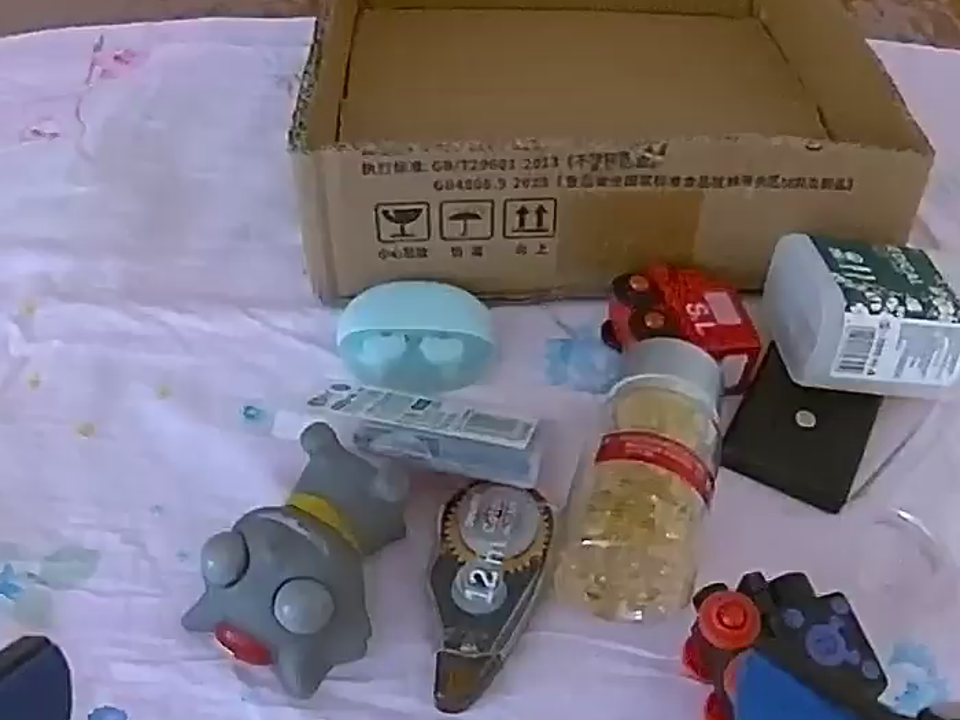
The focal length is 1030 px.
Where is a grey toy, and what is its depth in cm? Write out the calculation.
Location: (283, 576)
Edge pixels: (244, 661), (371, 462)
Span in pixels = √((371 − 244)² + (661 − 462)²) = 236 px
Actual span ≈ 7.3 cm
Distance = focal length × actual span / span in pixels = 1030 × 7.3 / 236 = 31.9 cm
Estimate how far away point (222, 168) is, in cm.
48.4
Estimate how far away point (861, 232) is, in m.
0.385
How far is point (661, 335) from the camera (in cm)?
36.7
